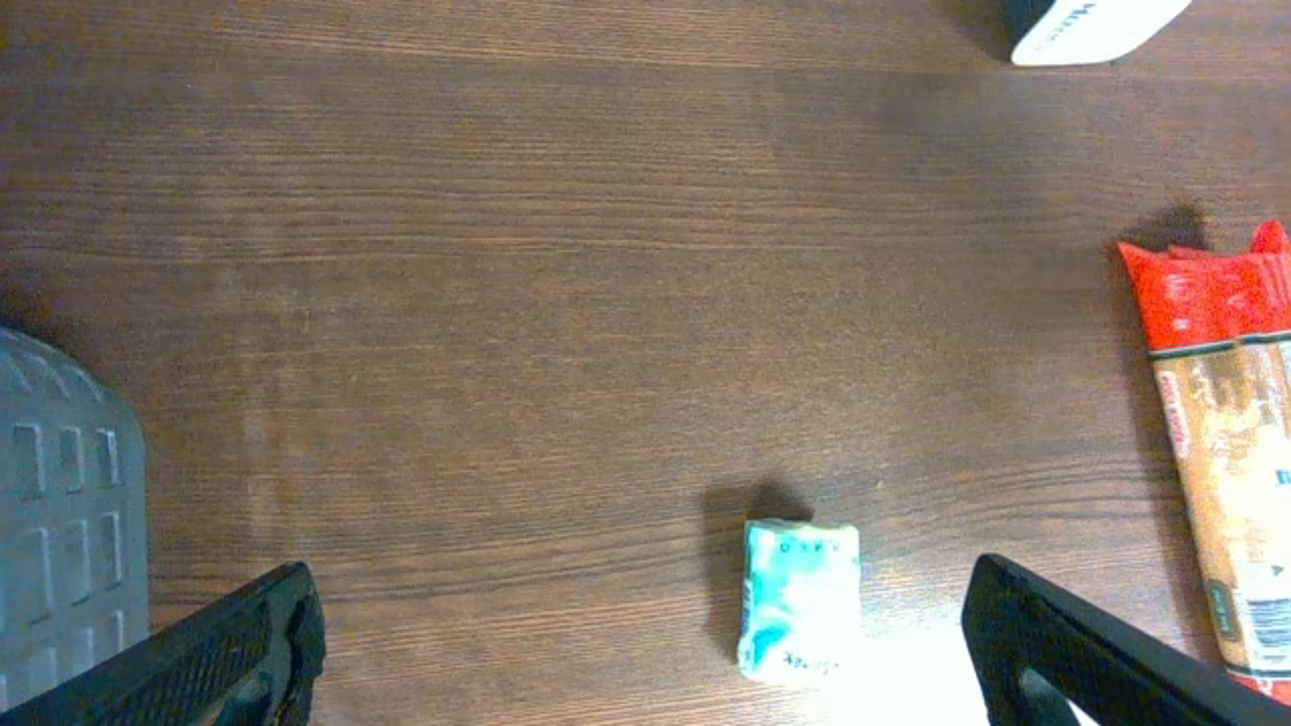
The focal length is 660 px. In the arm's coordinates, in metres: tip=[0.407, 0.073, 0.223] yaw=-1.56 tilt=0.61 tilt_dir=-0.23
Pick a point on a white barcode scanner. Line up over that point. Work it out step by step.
White barcode scanner: pixel (1070, 31)
Spot straight below the gripper: (568, 493)
Offset right in the image ≈ 0.277 m
Offset up in the image ≈ 0.260 m
Image right, in the arm's axes = (cos(yaw), sin(yaw)) = (cos(-1.56), sin(-1.56)) = (0.011, -1.000)
Image up, in the arm's axes = (-sin(yaw), cos(yaw)) = (1.000, 0.011)
Move = offset right × image right + offset up × image up = 0.277 × (0.011, -1.000) + 0.260 × (1.000, 0.011) = (0.263, -0.274) m
Goal = tip + move = (0.407, 0.073) + (0.263, -0.274) = (0.670, -0.201) m
Distance to move = √(0.263² + (-0.274)²) = 0.380 m
Lined up before the move (within 0.02 m)? 0.380 ≥ 0.02, so no
